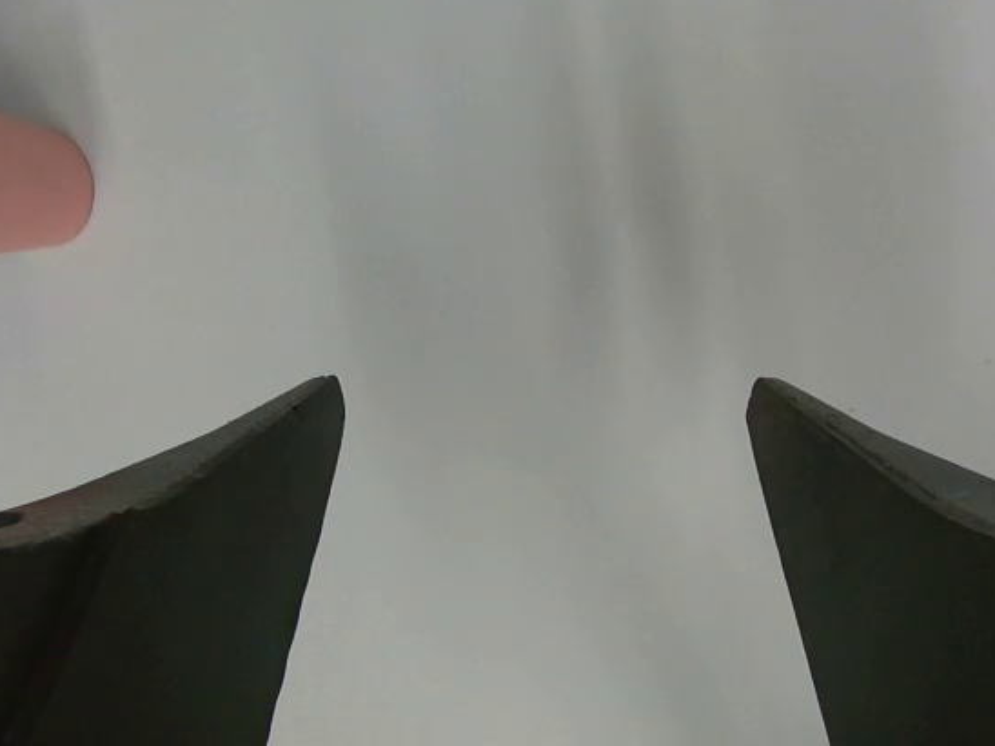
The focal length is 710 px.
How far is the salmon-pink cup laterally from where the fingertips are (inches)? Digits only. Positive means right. -9.3
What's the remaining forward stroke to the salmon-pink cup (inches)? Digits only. 6.6
